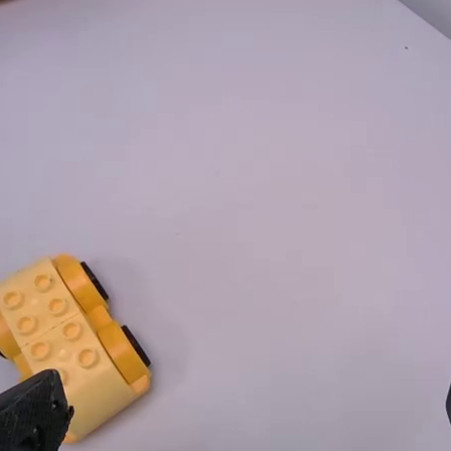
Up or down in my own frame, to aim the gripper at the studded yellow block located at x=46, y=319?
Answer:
It's down in the gripper's frame.
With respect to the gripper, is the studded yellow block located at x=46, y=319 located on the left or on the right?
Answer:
Confirmed: left.
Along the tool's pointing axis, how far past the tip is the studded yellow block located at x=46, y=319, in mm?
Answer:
Looks like 87 mm.
